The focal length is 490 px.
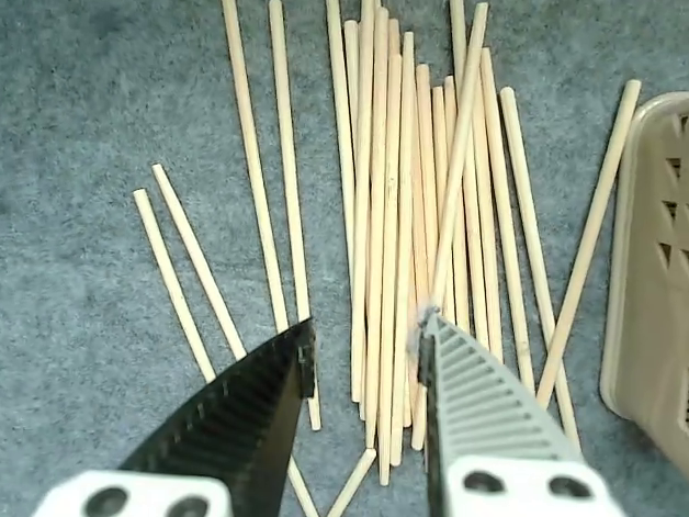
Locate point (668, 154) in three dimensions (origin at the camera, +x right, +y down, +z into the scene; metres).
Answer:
(0.119, -0.038, 0.183)

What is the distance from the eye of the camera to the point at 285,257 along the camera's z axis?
22.5 cm

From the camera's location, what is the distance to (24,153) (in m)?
0.223

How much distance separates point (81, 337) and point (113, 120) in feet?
0.342

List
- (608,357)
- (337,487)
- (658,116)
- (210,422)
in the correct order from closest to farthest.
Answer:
(210,422), (658,116), (608,357), (337,487)

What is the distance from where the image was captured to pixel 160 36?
0.689 feet

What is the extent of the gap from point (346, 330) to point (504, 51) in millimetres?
137

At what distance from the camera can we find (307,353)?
4.89 inches

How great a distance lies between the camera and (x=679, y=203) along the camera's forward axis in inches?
6.99

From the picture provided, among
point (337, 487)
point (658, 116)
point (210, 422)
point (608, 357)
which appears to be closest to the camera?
point (210, 422)

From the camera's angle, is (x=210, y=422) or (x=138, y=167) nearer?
(x=210, y=422)

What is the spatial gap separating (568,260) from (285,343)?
14.7cm

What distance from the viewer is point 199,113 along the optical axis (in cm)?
21.5

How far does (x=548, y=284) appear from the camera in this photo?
219mm

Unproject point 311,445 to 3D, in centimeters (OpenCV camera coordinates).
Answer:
(-1.6, 9.1, 24.3)

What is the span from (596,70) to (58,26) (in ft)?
0.740

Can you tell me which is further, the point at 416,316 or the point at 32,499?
the point at 32,499

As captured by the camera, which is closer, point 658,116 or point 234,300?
point 658,116

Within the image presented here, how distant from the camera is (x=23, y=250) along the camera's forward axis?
23.3 cm

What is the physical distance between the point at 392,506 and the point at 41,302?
0.647ft

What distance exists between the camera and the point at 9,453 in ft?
0.835

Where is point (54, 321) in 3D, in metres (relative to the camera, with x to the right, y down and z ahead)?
(-0.140, 0.030, 0.239)

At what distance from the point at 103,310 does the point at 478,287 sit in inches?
6.87
